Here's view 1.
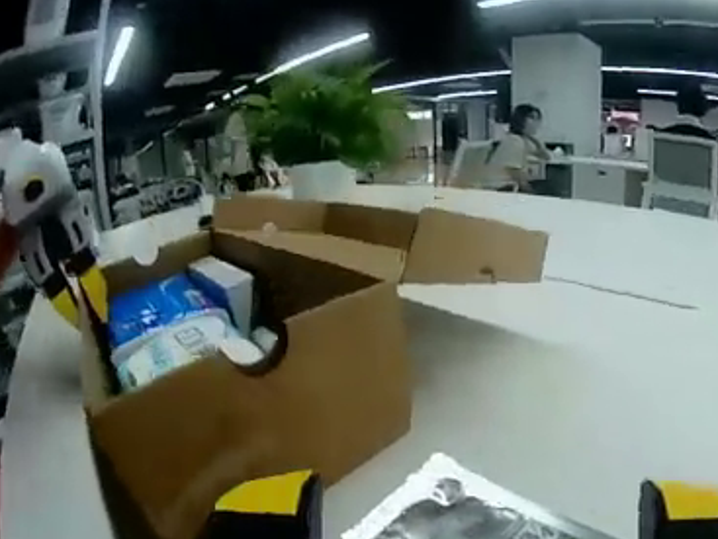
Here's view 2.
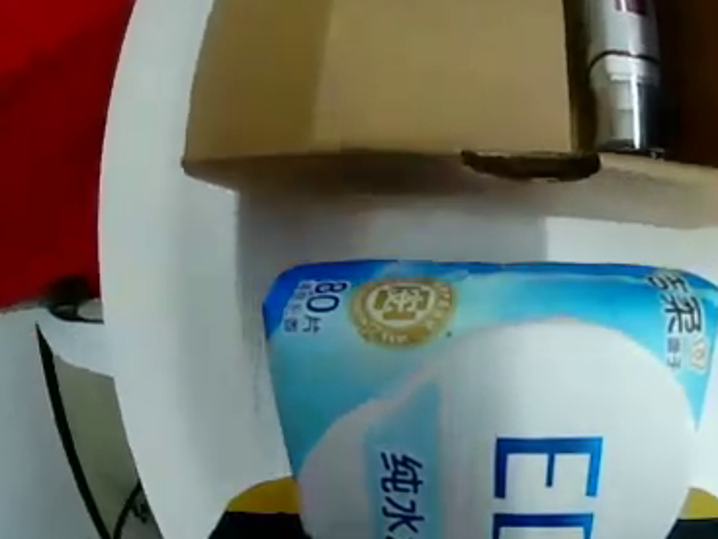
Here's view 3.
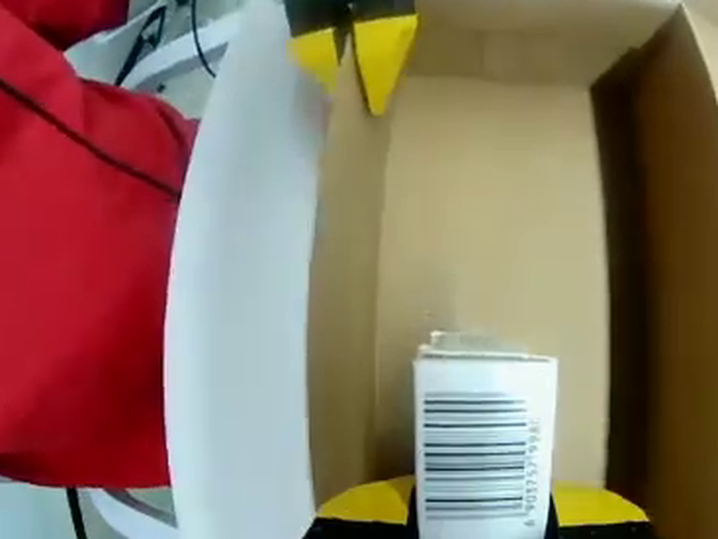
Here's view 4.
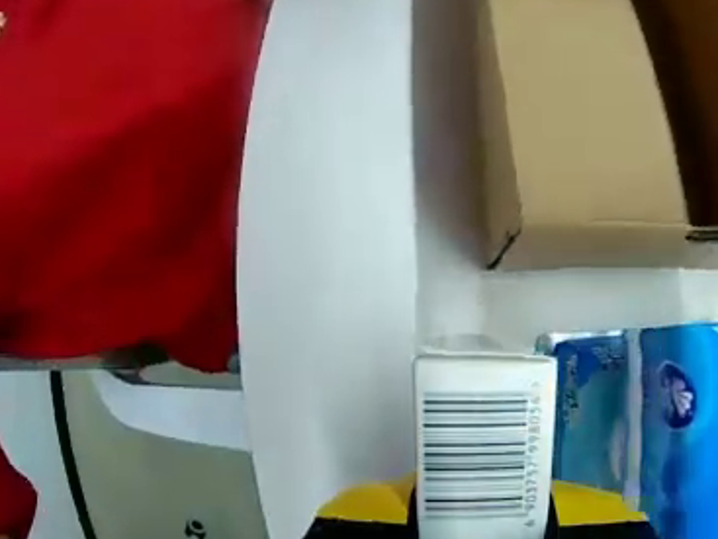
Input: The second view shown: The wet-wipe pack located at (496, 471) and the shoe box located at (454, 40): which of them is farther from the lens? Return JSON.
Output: {"estimate": "shoe box"}
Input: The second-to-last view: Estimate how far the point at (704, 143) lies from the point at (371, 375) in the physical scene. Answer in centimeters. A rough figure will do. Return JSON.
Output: {"estimate_cm": 19}
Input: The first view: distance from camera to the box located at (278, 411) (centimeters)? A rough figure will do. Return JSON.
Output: {"estimate_cm": 17}
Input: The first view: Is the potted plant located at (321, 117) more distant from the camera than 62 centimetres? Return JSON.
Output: {"estimate": true}
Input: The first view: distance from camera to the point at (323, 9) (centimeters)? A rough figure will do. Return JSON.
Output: {"estimate_cm": 373}
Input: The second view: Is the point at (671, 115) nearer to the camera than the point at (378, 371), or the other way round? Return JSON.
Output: {"estimate": "point at (378, 371)"}
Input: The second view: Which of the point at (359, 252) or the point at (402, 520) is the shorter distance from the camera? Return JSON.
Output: {"estimate": "point at (402, 520)"}
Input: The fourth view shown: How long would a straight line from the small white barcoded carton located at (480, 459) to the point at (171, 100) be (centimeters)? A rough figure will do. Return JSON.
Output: {"estimate_cm": 27}
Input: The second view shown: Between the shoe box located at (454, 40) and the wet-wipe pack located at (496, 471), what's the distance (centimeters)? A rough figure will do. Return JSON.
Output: {"estimate_cm": 17}
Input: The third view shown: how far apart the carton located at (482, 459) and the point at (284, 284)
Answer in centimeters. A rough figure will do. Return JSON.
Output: {"estimate_cm": 18}
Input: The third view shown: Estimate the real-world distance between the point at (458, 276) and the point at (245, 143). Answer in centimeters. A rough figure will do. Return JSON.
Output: {"estimate_cm": 17}
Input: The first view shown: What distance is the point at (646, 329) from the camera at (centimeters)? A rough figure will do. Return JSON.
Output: {"estimate_cm": 29}
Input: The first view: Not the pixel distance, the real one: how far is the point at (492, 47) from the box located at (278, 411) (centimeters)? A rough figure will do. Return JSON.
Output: {"estimate_cm": 551}
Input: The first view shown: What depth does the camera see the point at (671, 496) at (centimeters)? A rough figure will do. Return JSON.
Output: {"estimate_cm": 7}
